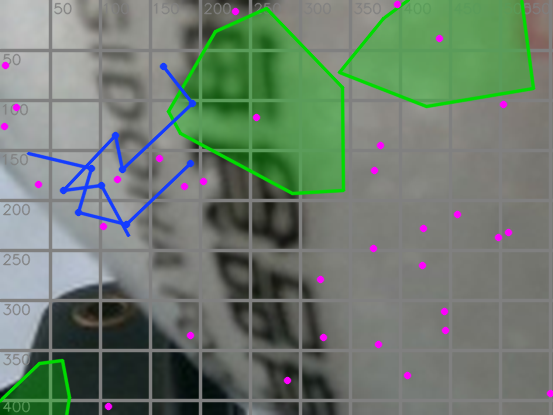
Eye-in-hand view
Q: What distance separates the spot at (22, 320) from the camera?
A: 268 millimeters.
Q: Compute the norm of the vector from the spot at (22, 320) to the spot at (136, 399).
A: 206 millimeters.
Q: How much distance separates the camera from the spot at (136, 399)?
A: 77 millimeters.
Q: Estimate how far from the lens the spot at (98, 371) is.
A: 80 millimeters.
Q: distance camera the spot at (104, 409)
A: 75 millimeters.
